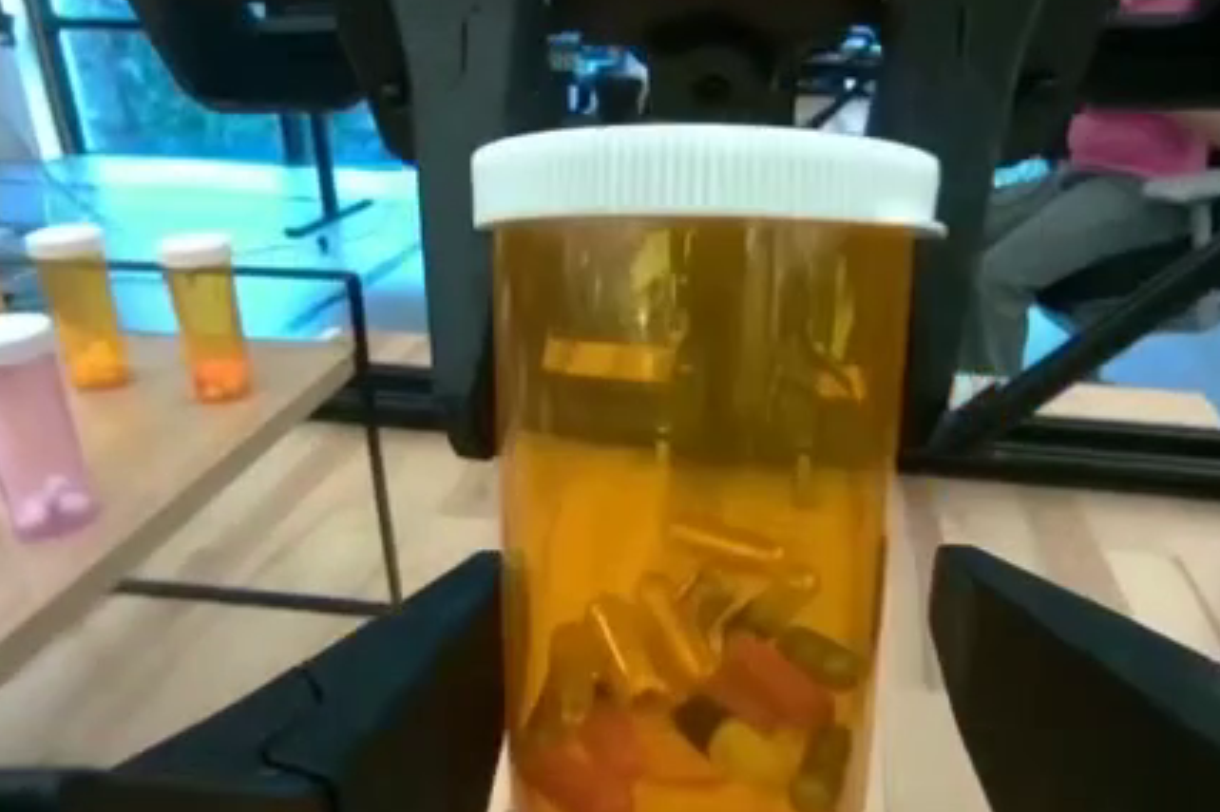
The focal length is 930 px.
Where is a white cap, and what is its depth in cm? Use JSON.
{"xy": [594, 169], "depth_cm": 7.9}
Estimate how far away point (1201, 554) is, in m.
0.535
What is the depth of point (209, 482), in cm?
31.0
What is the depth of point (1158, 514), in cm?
57.4
